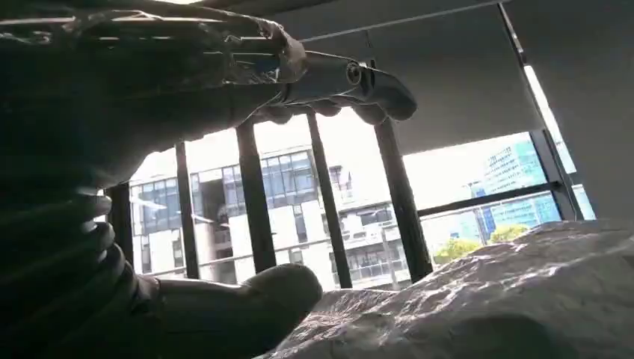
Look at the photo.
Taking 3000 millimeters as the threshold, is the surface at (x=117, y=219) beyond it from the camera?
No
